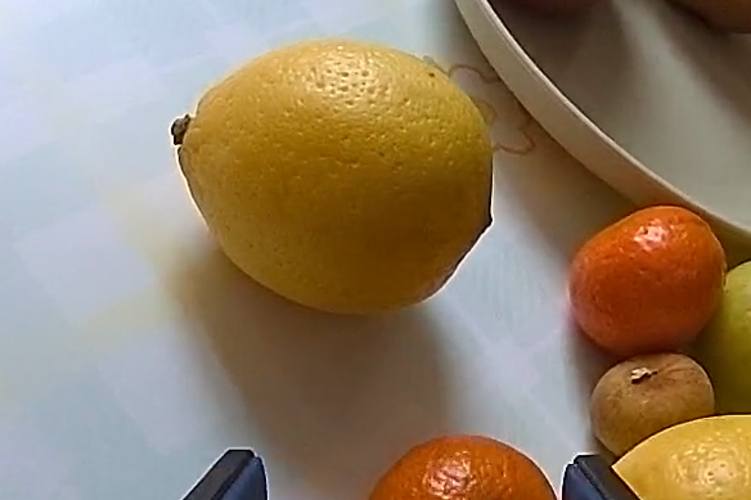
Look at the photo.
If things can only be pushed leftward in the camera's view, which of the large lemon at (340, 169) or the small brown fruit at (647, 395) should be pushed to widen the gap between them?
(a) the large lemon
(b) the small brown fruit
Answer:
a
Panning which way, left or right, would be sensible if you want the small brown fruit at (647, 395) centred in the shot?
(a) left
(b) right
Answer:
b
